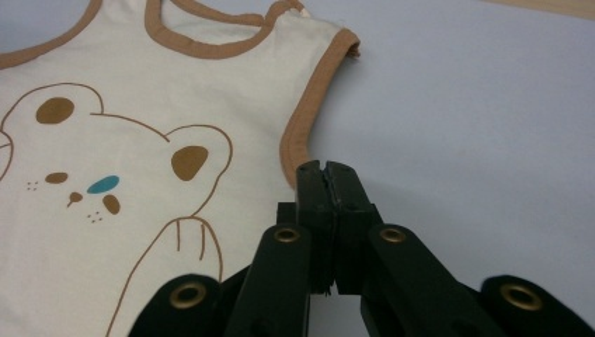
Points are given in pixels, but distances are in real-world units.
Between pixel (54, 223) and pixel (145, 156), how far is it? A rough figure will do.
57 millimetres
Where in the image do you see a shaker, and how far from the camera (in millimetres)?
Shaker not found
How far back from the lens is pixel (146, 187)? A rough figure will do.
165 millimetres
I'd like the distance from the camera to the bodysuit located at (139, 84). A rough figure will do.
201 millimetres
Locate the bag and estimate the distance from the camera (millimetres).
Not in frame
